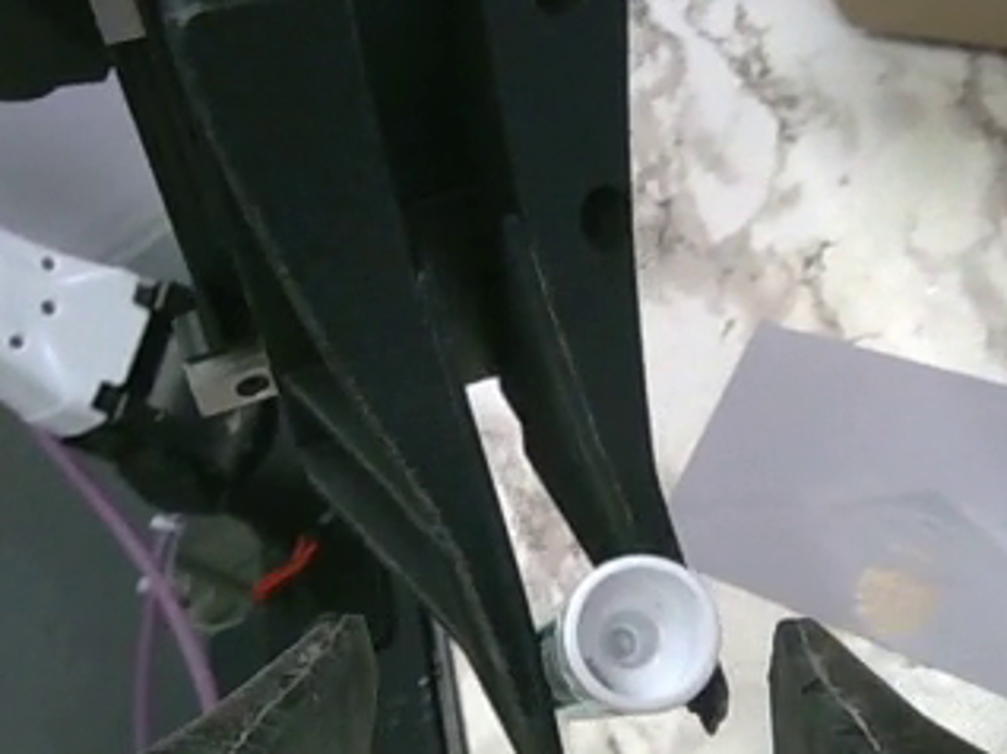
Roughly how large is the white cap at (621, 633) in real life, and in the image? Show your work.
True span: about 2.0 cm
Endpoints: (558, 633), (720, 633)
Apparent span = 720 - 558 = 162 px
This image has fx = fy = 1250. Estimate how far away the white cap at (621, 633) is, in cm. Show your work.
Distance = focal length * true span / apparent span = 1250 * 2.0 / 162 = 15.4 cm
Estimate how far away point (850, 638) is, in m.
0.468
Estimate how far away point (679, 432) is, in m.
0.545
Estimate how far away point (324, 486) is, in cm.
22.1
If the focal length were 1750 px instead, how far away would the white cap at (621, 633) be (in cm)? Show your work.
Distance = focal length * true span / apparent span = 1750 * 2.0 / 162 = 21.6 cm
